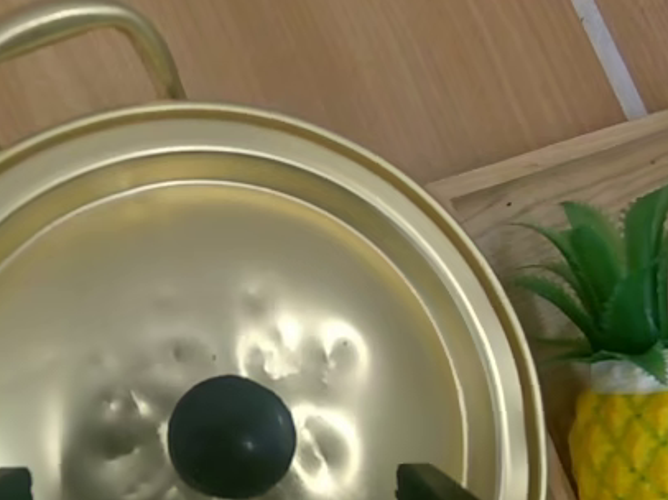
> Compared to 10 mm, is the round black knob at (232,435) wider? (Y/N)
Y.
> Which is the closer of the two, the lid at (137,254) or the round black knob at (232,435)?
The round black knob.
